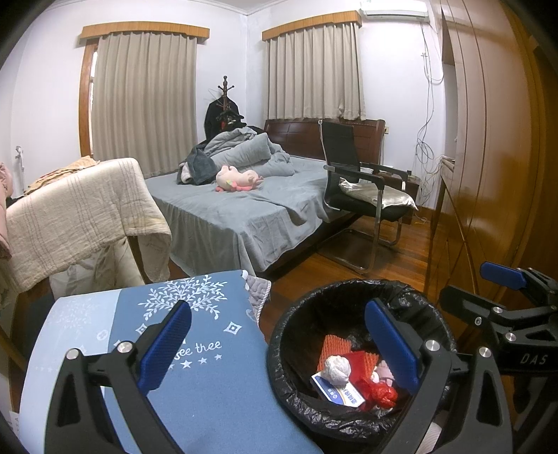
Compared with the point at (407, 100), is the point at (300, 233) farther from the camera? No
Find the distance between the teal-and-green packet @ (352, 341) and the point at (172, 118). Not visible
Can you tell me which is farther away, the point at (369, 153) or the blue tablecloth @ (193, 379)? The point at (369, 153)
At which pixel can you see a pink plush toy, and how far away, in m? (237, 179), 1.30 m
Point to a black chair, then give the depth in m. (352, 174), 1.15 m
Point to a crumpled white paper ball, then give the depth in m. (336, 369), 0.30 m
